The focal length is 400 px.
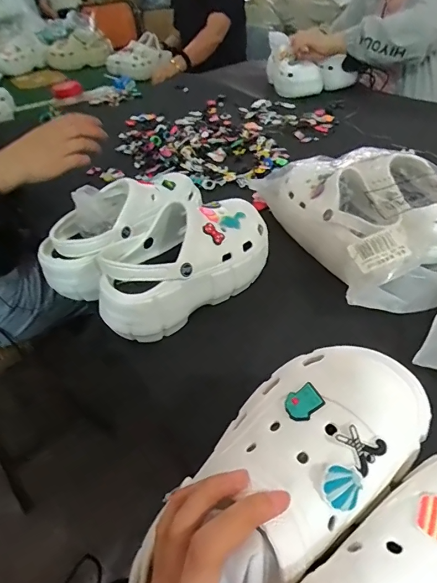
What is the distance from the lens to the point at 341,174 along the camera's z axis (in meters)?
0.53

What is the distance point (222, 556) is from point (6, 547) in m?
1.28

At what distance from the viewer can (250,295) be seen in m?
1.22

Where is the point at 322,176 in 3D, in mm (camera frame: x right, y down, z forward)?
(148, -164, 563)

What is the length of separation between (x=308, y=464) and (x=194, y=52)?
149.8 centimetres

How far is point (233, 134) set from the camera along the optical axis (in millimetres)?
880

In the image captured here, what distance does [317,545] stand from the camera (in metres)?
0.22

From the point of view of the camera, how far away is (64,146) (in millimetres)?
581

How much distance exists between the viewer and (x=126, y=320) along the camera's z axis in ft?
1.41

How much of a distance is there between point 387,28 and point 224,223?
79.6cm

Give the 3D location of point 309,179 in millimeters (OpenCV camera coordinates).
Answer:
(135, -166, 588)

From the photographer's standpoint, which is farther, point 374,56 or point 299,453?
point 374,56

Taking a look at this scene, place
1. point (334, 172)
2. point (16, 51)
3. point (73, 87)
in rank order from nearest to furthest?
point (334, 172) < point (73, 87) < point (16, 51)

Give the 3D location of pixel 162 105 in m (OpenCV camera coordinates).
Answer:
(-0.166, -0.549, 1.174)

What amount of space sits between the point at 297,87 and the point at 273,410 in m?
0.99

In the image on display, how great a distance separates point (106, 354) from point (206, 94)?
0.84 metres

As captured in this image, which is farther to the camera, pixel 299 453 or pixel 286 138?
pixel 286 138

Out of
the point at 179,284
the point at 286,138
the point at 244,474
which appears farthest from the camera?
the point at 286,138

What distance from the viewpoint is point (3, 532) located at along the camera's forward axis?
1.17 metres

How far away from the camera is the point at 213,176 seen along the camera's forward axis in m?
0.74

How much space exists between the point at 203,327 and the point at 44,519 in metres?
0.75

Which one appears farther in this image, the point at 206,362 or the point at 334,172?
the point at 206,362

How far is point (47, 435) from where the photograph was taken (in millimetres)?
1246
